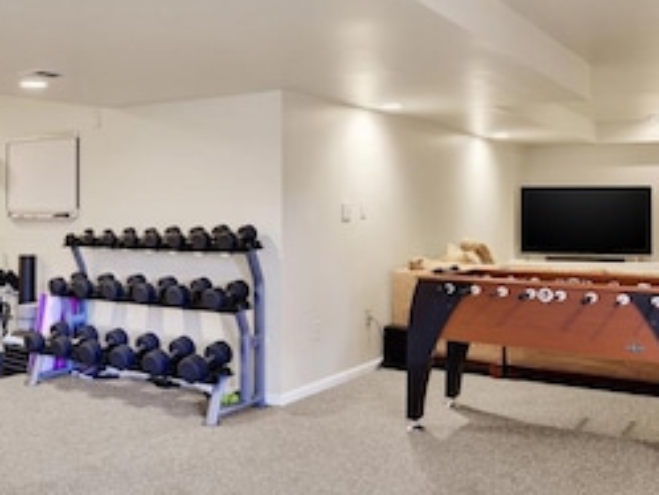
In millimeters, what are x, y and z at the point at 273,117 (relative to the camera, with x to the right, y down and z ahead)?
(-395, -864, 5127)

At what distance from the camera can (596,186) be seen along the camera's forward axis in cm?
995

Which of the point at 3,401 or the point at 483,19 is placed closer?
the point at 483,19

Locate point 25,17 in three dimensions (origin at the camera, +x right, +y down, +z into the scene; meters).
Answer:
(-1.28, -0.97, 3.06)

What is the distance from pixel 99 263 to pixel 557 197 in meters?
6.01

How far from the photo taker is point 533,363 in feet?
20.0

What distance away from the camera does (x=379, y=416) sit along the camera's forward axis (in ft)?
16.1

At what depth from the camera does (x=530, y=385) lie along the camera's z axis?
5911 mm

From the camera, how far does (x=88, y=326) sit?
5.51 m

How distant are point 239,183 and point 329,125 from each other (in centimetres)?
87

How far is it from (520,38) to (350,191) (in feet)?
6.88

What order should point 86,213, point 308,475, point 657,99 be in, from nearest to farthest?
point 308,475 < point 86,213 < point 657,99

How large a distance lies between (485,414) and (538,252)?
5.31 meters

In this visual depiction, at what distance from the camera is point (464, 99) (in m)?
5.77

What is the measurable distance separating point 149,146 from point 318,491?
122 inches

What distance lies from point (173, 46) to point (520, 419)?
119 inches

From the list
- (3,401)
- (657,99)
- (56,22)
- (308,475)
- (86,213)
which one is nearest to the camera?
(56,22)

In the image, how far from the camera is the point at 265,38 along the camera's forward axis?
360 centimetres

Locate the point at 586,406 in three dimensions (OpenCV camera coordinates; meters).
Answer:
(1.59, 1.02, 5.35)

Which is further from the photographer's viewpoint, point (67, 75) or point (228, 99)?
point (228, 99)

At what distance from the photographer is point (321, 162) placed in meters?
5.62

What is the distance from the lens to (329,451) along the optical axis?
416 centimetres

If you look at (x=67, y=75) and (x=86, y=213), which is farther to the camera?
(x=86, y=213)
